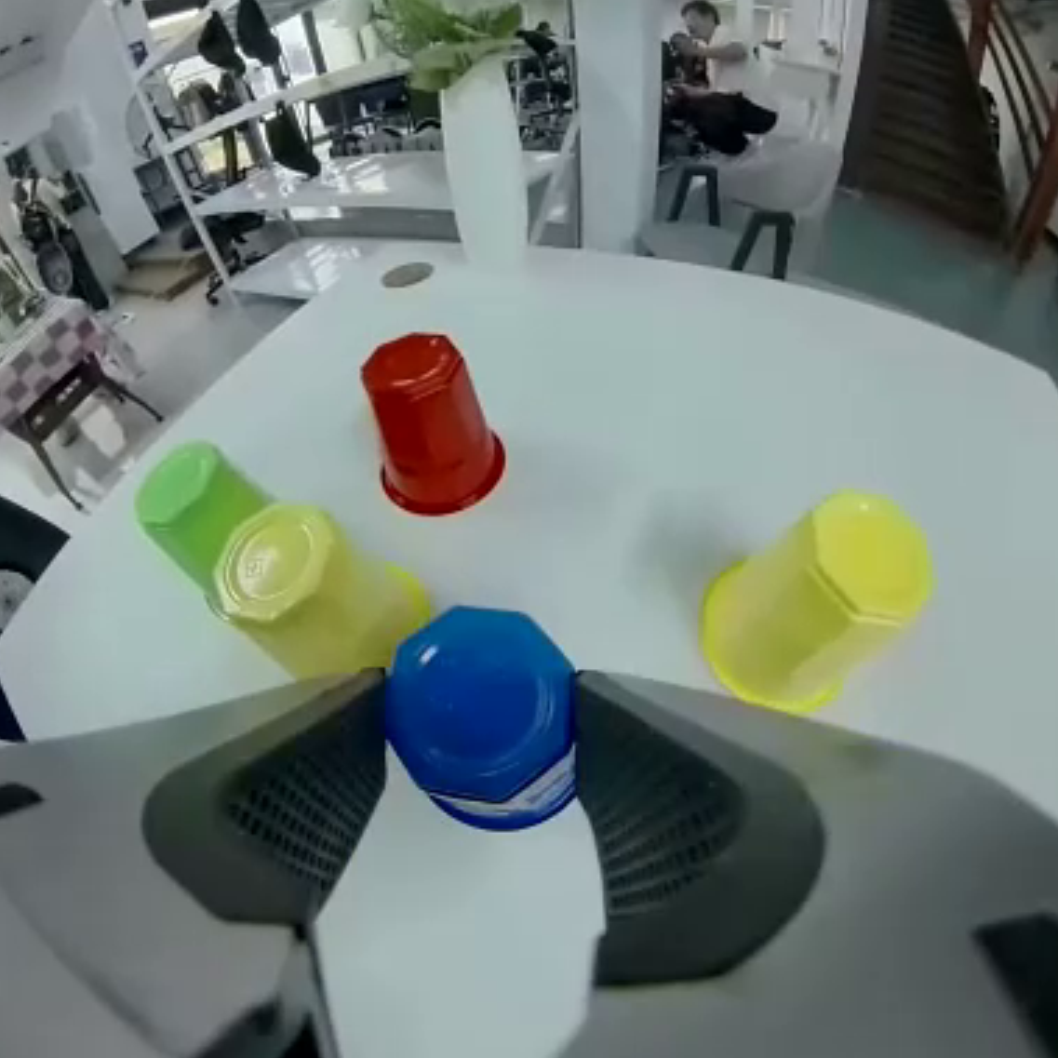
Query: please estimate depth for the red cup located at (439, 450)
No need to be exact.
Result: 21 centimetres
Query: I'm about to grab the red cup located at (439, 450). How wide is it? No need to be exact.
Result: 5 centimetres
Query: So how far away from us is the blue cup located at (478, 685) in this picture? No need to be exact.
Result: 10 centimetres
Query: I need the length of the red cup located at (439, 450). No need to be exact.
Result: 9 centimetres
